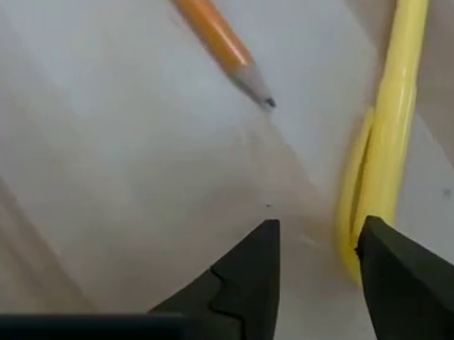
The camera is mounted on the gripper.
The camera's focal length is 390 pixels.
Prompt: I need to line up with the orange pencil at (x=199, y=11). How far sideways, in inches?
Response: That's 1.3 in left.

Prompt: Am I, at my fingertips, closer than 2 in to the yellow marker at (x=378, y=151)? Return a boolean.
Response: true

Prompt: Tell me whether the hand should shift up or down, as the wrist camera sees it, to point at the orange pencil at (x=199, y=11).
Response: Direction: up.

